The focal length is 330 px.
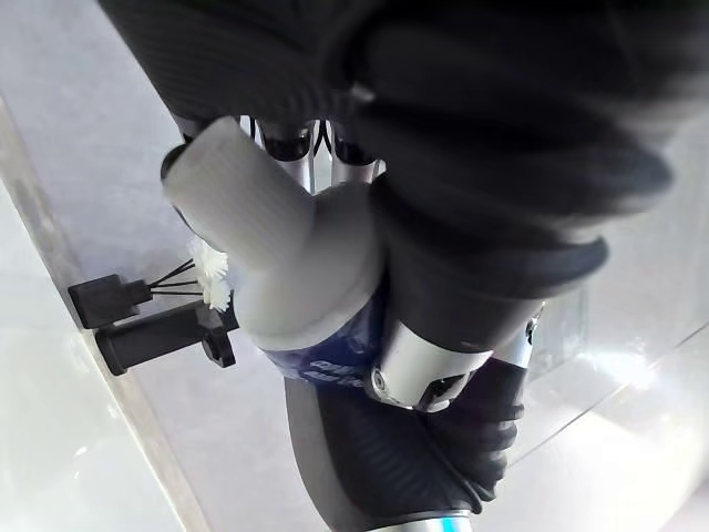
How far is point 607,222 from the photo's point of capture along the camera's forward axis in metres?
0.064

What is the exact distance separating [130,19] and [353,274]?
63 millimetres

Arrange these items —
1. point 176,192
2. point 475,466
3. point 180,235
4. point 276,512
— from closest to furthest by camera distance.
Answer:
1. point 176,192
2. point 475,466
3. point 180,235
4. point 276,512

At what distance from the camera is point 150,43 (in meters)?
0.061

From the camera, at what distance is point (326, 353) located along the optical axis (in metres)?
0.093

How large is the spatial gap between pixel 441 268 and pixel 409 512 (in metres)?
0.098

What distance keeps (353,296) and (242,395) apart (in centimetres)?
68.3

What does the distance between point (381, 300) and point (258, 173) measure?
0.043 m

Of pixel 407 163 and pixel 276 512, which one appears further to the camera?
pixel 276 512

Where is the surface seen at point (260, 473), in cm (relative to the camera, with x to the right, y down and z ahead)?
(-22.0, 42.6, 71.6)

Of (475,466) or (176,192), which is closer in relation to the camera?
(176,192)

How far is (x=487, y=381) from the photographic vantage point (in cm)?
12.8

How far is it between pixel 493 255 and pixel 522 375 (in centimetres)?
9.2

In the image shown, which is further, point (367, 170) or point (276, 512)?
point (276, 512)

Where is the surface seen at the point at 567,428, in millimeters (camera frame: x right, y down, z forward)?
(661, 499, 1084)

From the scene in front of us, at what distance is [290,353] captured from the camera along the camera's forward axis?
3.81 inches

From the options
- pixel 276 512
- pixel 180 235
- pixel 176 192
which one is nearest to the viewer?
pixel 176 192

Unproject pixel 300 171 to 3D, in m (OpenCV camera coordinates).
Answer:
(-0.026, -0.043, 0.141)

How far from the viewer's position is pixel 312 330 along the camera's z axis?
8.6 centimetres

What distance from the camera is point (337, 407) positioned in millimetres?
114

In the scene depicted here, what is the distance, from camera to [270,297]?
0.293ft

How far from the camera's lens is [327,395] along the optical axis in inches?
4.50

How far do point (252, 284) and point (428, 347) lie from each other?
50 millimetres
